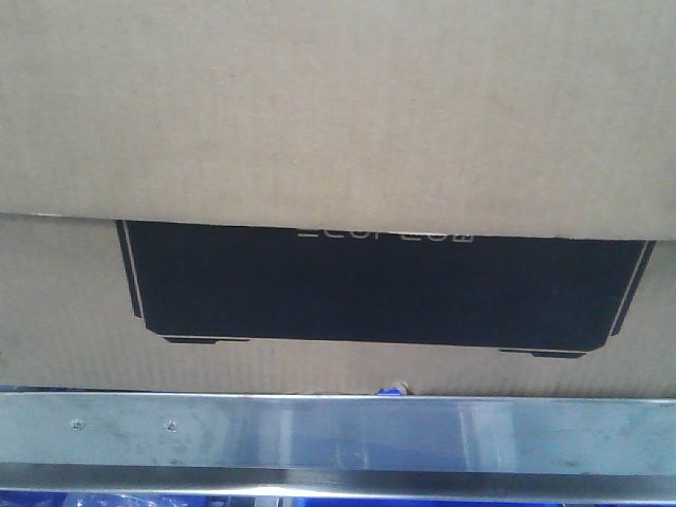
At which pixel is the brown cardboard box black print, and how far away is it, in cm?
(165, 226), 24.5 cm
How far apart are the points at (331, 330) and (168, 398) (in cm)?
10.8
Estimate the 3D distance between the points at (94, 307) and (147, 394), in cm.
6.5
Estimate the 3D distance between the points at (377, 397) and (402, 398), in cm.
1.5
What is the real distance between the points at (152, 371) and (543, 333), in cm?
21.6
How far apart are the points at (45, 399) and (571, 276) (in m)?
0.301
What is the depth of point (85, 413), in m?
0.313
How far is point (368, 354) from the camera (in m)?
0.284
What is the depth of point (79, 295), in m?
0.266
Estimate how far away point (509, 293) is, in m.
0.264
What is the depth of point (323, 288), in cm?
26.3
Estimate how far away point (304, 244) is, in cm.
25.0
